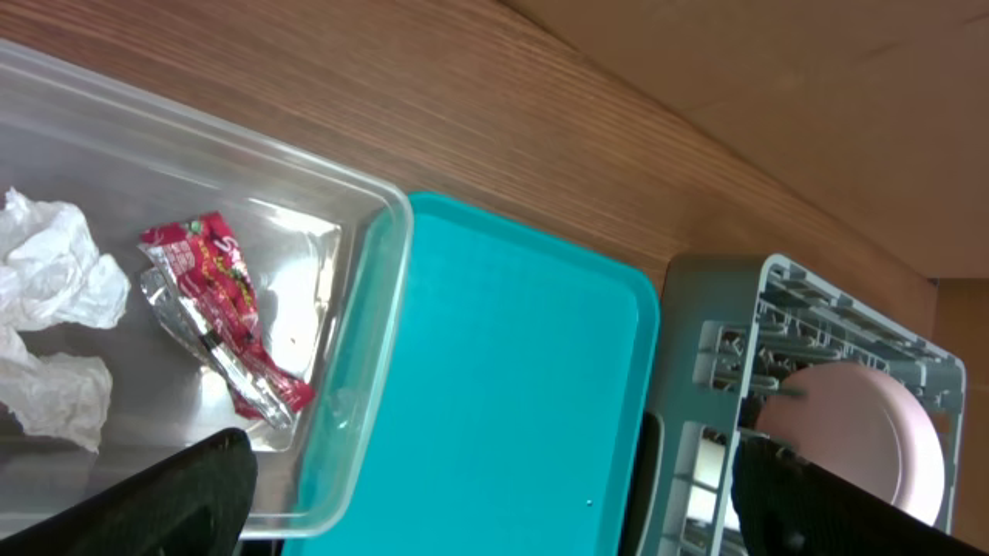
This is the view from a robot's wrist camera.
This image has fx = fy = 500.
Q: How far should the end effector advance along its axis to be level with the tissue @ [64, 283]? Answer in meters.
A: 0.163 m more.
Q: Range to the red wrapper? Answer in meters.
A: It's about 0.286 m away.
Q: sideways move needed to align with the tissue @ [64, 283]? Answer in meters.
A: 0.227 m left.
Q: Need the left-right offset of the red wrapper wrt the fingertips. Answer in meters.
A: Looks like 0.172 m left.
